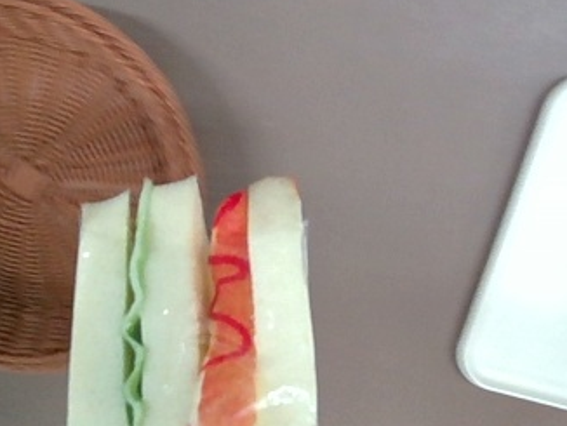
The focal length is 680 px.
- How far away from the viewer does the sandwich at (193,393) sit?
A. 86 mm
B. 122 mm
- B.
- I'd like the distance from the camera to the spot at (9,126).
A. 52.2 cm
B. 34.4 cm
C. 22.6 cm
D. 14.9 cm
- A.
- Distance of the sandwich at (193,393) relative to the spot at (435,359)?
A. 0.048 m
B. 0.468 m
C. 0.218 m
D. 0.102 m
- B.
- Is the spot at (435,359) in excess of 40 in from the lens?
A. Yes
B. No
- B.
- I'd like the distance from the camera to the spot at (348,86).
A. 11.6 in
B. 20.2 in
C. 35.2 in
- B.
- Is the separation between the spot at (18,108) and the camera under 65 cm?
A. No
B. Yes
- B.
